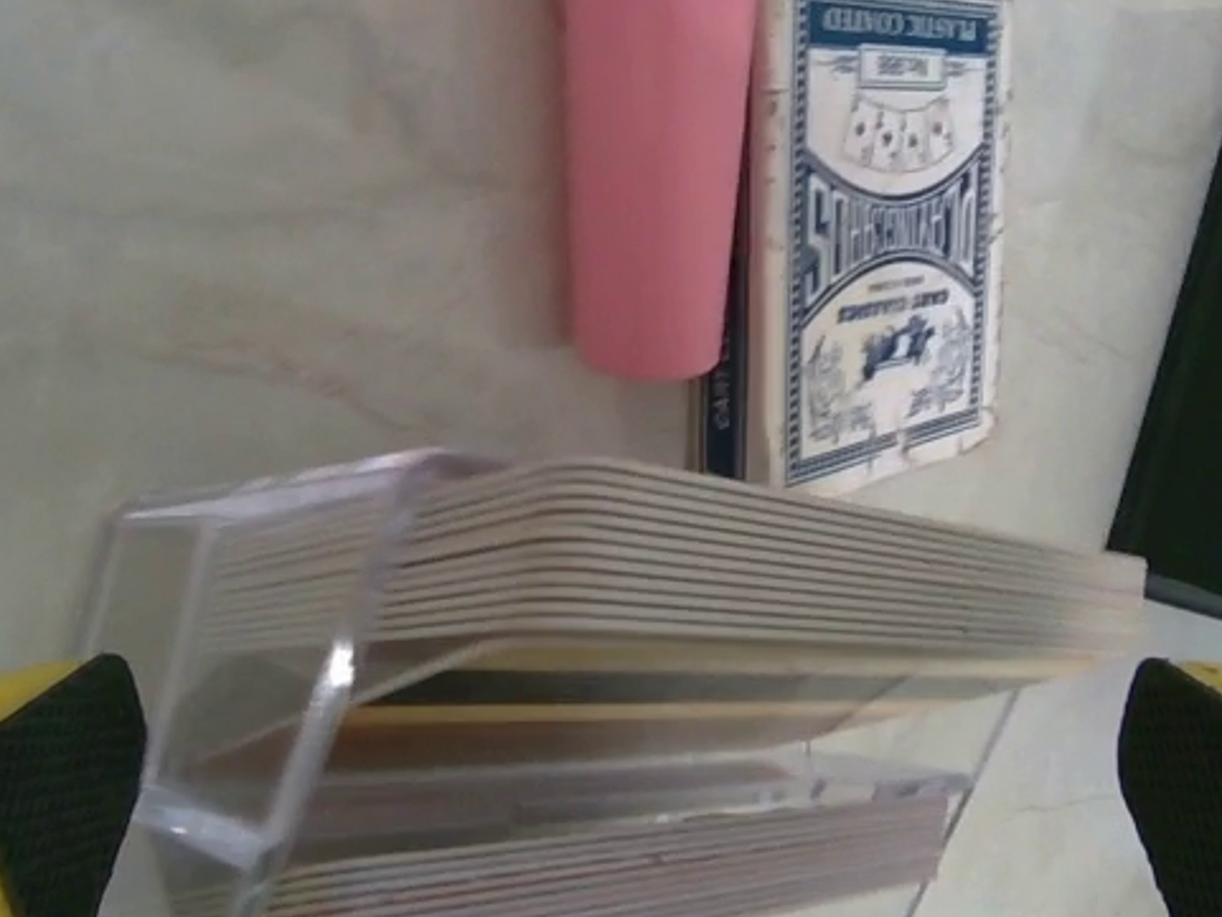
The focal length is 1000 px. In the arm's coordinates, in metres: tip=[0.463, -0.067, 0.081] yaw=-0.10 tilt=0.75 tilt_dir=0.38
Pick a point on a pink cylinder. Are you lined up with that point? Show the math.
Pink cylinder: at (664, 31)
Spot straight below the gripper: (351, 544)
Gap right in the picture ≈ 0.033 m
Gap up in the picture ≈ 0.069 m
Picture right, in the arm's axes = (cos(yaw), sin(yaw)) = (cos(-0.10), sin(-0.10)) = (0.995, -0.100)
Picture up, in the arm's axes = (-sin(yaw), cos(yaw)) = (0.100, 0.995)
Move = gap right · picture right + gap up · picture up = 0.033 · (0.995, -0.100) + 0.069 · (0.100, 0.995) = (0.040, 0.065) m
Goal = tip + move = (0.463, -0.067) + (0.040, 0.065) = (0.503, -0.002) m
Length of the move = √(0.040² + 0.065²) = 0.076 m
Lined up (within 0.02 m)? 0.076 ≥ 0.02, so no
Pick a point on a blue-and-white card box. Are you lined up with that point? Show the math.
Blue-and-white card box: at (893, 222)
Spot straight below the gripper: (351, 544)
Gap right in the picture ≈ 0.090 m
Gap up in the picture ≈ 0.043 m
Picture right, in the arm's axes = (cos(yaw), sin(yaw)) = (cos(-0.10), sin(-0.10)) = (0.995, -0.100)
Picture up, in the arm's axes = (-sin(yaw), cos(yaw)) = (0.100, 0.995)
Move = gap right · picture right + gap up · picture up = 0.090 · (0.995, -0.100) + 0.043 · (0.100, 0.995) = (0.094, 0.034) m
Goal = tip + move = (0.463, -0.067) + (0.094, 0.034) = (0.557, -0.033) m
Length of the move = √(0.094² + 0.034²) = 0.100 m
Lined up (within 0.02 m)? 0.100 ≥ 0.02, so no
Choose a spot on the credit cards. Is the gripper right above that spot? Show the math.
Credit cards: at (664, 552)
Spot straight below the gripper: (351, 544)
Gap right in the picture ≈ -0.011 m, ignoring height (the point only appears right of the landing spot because of the viewpoint)
Gap up in the picture ≈ 0.023 m
Picture right, in the arm's axes = (cos(yaw), sin(yaw)) = (cos(-0.10), sin(-0.10)) = (0.995, -0.100)
Picture up, in the arm's axes = (-sin(yaw), cos(yaw)) = (0.100, 0.995)
Move = gap right · picture right + gap up · picture up = -0.011 · (0.995, -0.100) + 0.023 · (0.100, 0.995) = (-0.009, 0.024) m
Goal = tip + move = (0.463, -0.067) + (-0.009, 0.024) = (0.454, -0.043) m
Length of the move = √((-0.009)² + 0.024²) = 0.026 m
Lined up (within 0.02 m)? 0.026 ≥ 0.02, so no
